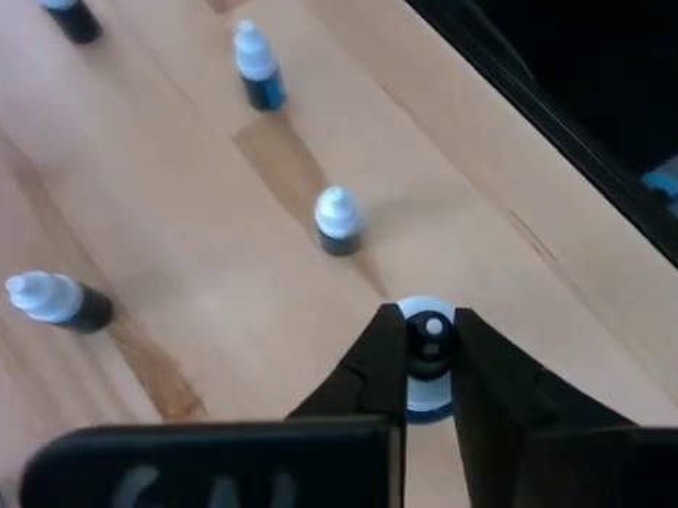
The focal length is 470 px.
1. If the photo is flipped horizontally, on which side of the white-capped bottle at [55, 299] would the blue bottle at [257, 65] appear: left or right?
left
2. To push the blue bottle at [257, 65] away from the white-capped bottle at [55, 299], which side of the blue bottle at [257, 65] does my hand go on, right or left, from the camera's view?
left
